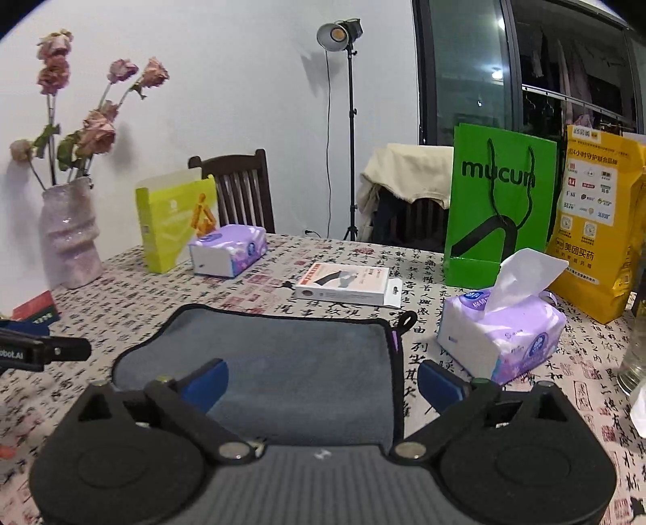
1. Is it more than 23 cm from the camera to the spot at pixel (75, 248)? (Y/N)
Y
2. What's the z-distance of the spot at pixel (298, 127) from the camera?
145.0 cm
3. Estimate depth: the tissue pack @ (505, 335).
24.8 cm
4. How much further away from here is the spot at pixel (308, 223) than the spot at pixel (254, 338)?
135.8 cm
